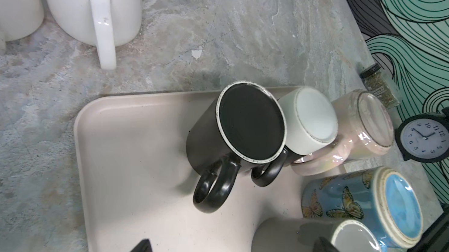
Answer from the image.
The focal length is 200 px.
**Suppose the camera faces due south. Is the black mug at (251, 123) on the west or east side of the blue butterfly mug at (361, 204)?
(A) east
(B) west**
A

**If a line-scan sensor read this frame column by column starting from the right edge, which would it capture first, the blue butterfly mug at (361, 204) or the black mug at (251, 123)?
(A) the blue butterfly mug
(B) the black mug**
A

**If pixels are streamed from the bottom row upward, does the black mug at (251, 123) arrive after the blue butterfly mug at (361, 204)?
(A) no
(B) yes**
B

